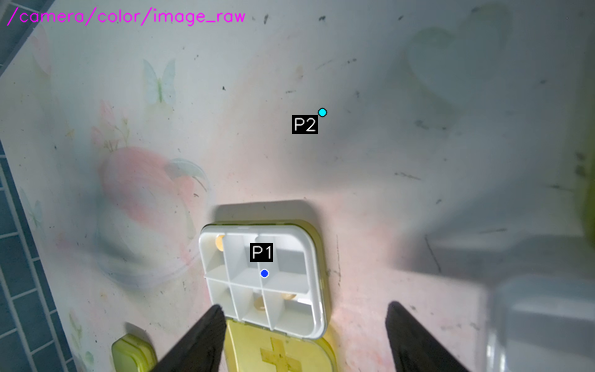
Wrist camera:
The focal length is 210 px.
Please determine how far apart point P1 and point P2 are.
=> 101 mm
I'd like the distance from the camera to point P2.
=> 115 mm
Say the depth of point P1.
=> 139 mm
